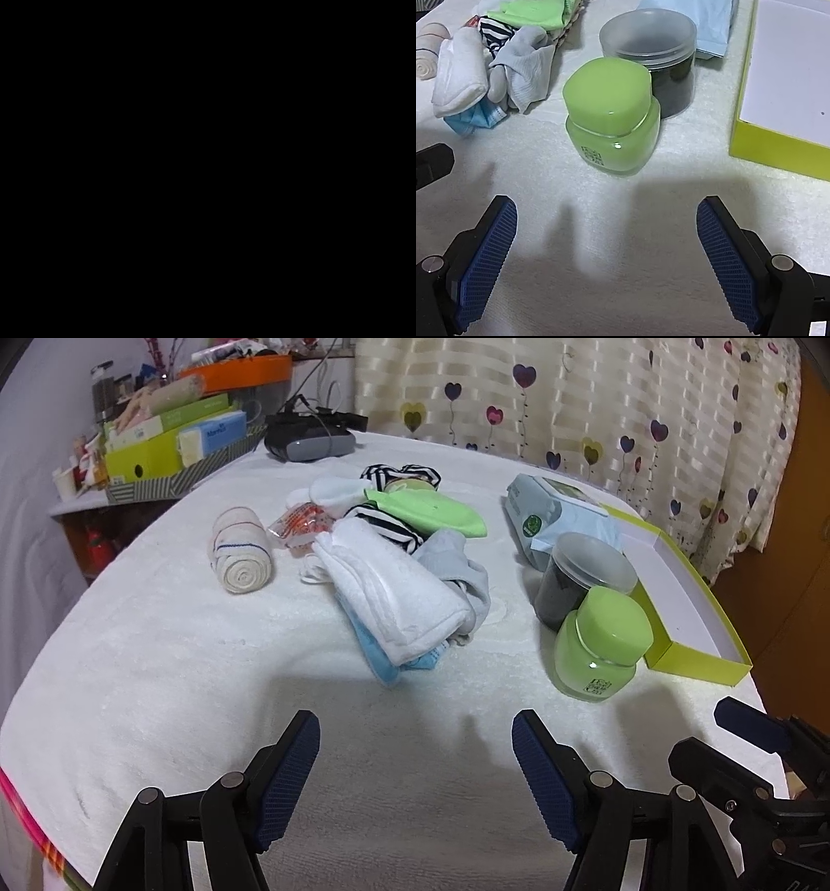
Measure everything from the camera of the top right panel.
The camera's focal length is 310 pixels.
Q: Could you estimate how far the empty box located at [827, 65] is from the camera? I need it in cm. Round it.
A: Maybe 25 cm.
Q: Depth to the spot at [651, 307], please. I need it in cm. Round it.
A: Its depth is about 15 cm.
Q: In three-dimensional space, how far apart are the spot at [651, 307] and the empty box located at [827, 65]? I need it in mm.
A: Around 268 mm.
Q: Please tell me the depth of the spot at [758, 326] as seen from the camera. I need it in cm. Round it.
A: Approximately 7 cm.
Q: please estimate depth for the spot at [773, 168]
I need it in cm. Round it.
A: 19 cm, roughly.
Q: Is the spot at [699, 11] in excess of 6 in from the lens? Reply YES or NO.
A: YES
